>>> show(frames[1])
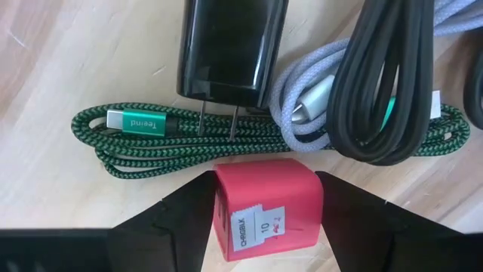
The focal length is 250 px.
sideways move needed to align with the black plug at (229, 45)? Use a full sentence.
The lateral offset of the black plug at (229, 45) from the gripper fingertips is 1.4 centimeters to the left.
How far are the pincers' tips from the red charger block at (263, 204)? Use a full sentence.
The separation between the fingertips and the red charger block at (263, 204) measures 1.8 centimeters.
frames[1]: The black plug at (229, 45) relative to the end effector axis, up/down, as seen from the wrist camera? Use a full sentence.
To bring the jaws onto the black plug at (229, 45) vertically in the wrist view, the gripper should travel 5.6 centimeters up.
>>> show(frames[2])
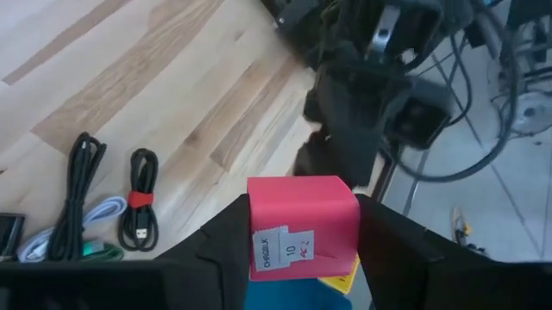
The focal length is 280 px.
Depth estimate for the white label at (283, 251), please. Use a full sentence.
The distance between the lens and the white label at (283, 251) is 9.7 centimeters.
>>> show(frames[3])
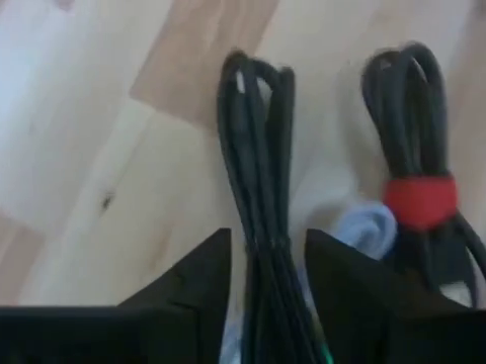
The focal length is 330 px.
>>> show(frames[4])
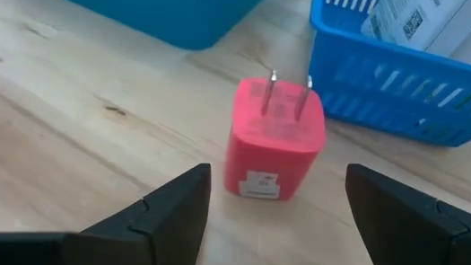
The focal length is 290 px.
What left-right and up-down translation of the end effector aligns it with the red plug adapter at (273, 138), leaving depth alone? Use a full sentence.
Relative to where the gripper currently aims, the red plug adapter at (273, 138) lies 0.3 centimeters to the left and 1.6 centimeters up.
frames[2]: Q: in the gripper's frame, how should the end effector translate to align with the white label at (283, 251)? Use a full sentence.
In the wrist camera view, aligning the jaws with the white label at (283, 251) takes a move of 0.8 centimeters to the left and 0.9 centimeters down.
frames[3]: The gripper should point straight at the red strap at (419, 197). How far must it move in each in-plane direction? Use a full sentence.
To point right at the red strap at (419, 197), I need to shift 6.0 centimeters to the right and 0.6 centimeters up.
